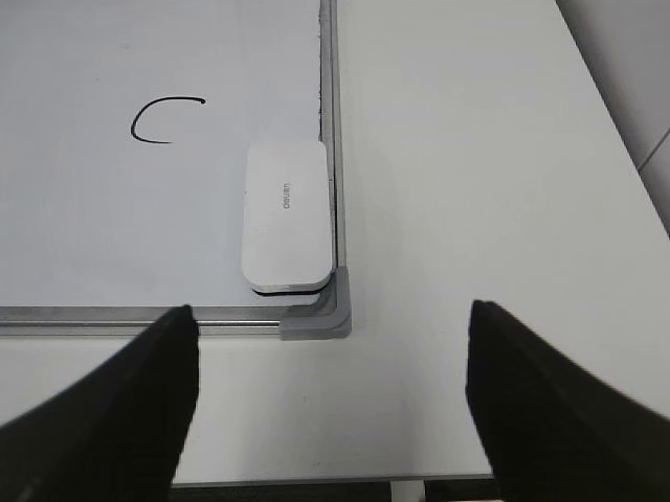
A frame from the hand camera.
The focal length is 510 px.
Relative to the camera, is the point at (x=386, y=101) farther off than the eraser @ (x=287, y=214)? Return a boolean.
True
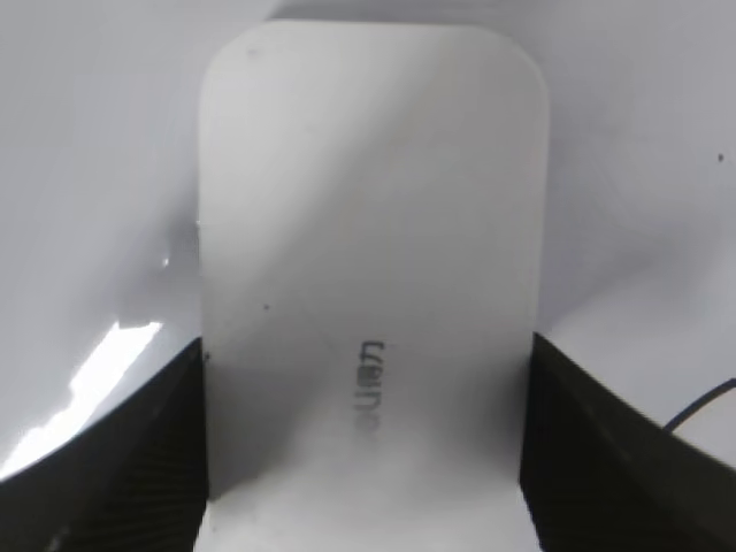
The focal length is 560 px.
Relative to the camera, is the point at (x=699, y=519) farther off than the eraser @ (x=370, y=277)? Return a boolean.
False
